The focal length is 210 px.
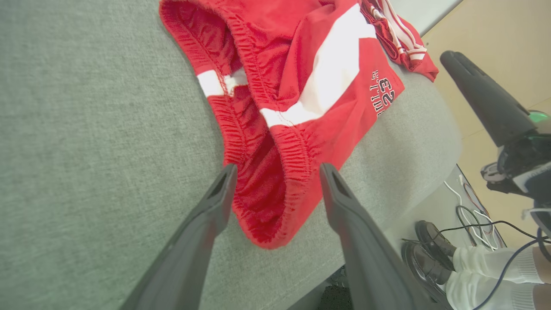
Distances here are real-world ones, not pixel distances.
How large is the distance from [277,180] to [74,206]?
0.383ft

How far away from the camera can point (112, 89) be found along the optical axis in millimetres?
128

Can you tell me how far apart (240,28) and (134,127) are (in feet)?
0.33

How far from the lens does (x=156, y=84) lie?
0.14 m

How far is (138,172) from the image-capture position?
4.85 inches

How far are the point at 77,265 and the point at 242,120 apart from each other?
0.413 ft

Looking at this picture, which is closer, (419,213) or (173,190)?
(173,190)

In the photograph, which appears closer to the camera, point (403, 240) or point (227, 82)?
point (227, 82)

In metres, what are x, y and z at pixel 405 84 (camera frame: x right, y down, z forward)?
(0.227, -0.140, 0.364)

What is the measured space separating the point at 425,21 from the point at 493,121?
1.33m

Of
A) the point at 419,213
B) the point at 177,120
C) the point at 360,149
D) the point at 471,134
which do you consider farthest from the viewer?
the point at 471,134

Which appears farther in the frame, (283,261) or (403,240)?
(403,240)

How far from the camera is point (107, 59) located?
13.3 centimetres

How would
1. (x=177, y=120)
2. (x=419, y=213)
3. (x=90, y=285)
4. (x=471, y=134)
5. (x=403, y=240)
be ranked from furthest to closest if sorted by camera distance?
(x=471, y=134) > (x=419, y=213) > (x=403, y=240) > (x=177, y=120) > (x=90, y=285)

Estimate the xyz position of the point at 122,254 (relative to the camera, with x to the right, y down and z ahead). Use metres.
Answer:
(-0.083, 0.049, 0.109)

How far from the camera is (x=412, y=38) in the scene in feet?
1.13

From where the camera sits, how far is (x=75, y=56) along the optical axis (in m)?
0.12

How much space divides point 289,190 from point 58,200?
0.401 ft

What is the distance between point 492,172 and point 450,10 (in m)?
1.36

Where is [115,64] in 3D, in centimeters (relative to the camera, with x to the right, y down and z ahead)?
(-10.7, -6.6, 13.4)

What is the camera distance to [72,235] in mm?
100

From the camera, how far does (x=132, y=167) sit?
122 mm

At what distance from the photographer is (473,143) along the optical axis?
1121mm
